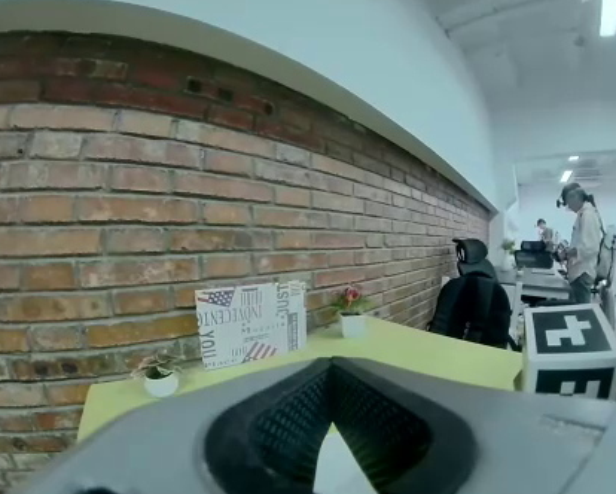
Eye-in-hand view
**I want the one farther from the camera, the spot at (475, 179) or the spot at (307, 292).**
the spot at (475, 179)

**Please compute the straight-line distance between the spot at (299, 284) and the spot at (500, 378). I need it in millimeters. No need to be exact. Spell it out.**
four hundred ninety-two millimetres

**The spot at (122, 310) and the spot at (183, 246): distance, in millimeters? No need to be exact. Spell it out.**
one hundred seventy-five millimetres

**does the spot at (487, 223) exceed 1000 millimetres in distance from the camera**
yes

**Give the depth of the spot at (183, 246) relative to the camera. I need it in millimeters. No need to be exact. Spell it out.**
four hundred thirty-five millimetres

**Work out how far the spot at (122, 310) is from the camera's viewpoint. I need it in millimeters. No need to be exact. Spell it out.**
three hundred fifty-nine millimetres

**Estimate the distance from the camera to the spot at (500, 378). I need it in millimeters. No need to be exact. Spell it out.**
three hundred eighteen millimetres

